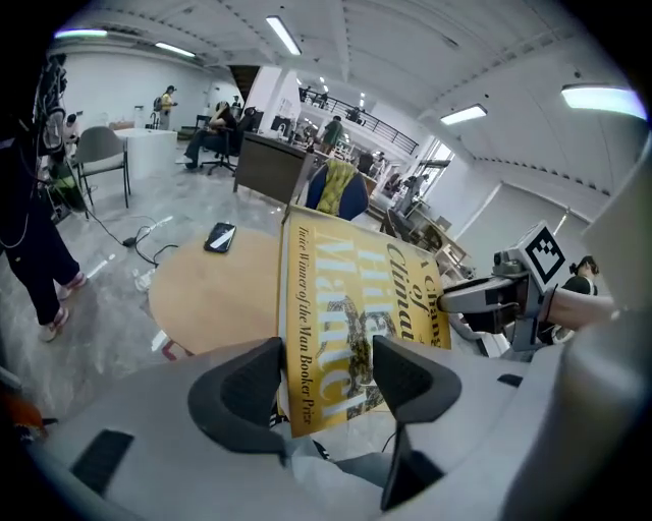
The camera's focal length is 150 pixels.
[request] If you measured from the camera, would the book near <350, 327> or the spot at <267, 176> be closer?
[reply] the book near <350, 327>
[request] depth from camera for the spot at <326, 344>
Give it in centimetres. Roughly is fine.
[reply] 9 cm
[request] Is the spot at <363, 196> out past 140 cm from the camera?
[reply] no
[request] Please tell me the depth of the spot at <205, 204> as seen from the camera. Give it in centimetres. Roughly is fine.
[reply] 127 cm
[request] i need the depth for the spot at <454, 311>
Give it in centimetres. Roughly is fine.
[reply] 16 cm
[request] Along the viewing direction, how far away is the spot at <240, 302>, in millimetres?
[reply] 357 mm
